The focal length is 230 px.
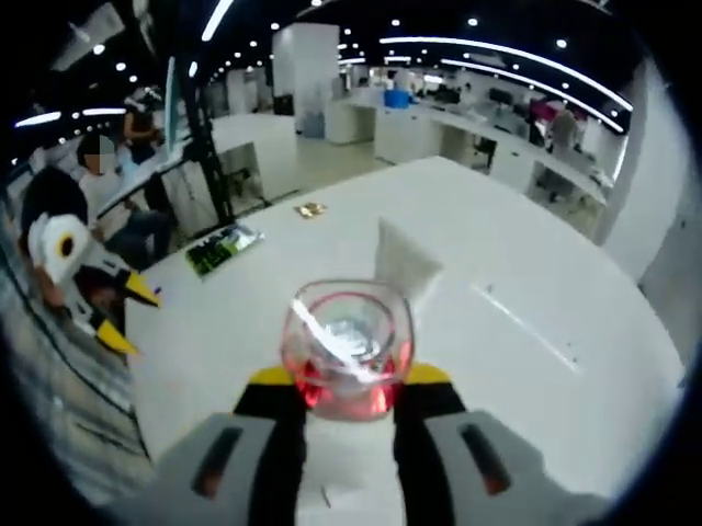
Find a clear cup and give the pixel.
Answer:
[344,349]

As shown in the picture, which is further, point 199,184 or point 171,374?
point 199,184

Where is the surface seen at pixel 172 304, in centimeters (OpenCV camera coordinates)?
(-31.5, 7.9, 31.1)

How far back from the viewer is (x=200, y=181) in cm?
141.8

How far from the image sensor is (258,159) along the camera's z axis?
5.412 feet

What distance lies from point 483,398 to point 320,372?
26.8 centimetres

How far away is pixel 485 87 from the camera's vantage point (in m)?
3.247

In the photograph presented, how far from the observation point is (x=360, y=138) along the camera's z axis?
3.345 metres

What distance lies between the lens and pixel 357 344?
6.5 cm

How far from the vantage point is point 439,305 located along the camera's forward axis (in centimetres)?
32.4

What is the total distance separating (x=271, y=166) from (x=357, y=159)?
1372mm

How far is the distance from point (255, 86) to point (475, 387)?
5508mm

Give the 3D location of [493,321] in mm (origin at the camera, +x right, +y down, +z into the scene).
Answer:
(219, 95, 294)

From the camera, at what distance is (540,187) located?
6.567ft

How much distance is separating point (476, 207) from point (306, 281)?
0.487 meters

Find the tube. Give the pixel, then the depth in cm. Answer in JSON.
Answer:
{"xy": [529, 328], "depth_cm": 27.8}

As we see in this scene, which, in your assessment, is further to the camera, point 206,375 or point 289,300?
point 289,300

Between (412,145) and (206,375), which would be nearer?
(206,375)

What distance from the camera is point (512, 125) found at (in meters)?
2.228
